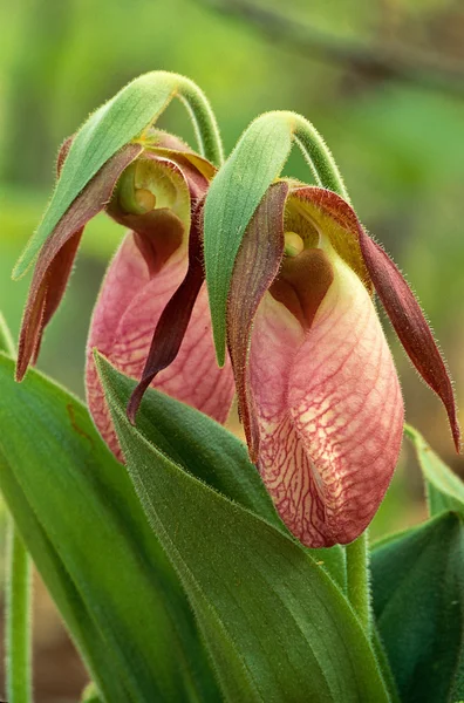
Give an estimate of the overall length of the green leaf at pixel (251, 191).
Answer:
Roughly 45mm
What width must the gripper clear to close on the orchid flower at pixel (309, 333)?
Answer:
Roughly 38mm
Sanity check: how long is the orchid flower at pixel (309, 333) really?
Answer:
Roughly 79mm
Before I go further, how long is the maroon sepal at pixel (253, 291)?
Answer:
Roughly 48mm
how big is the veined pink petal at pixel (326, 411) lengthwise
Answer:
Roughly 53mm
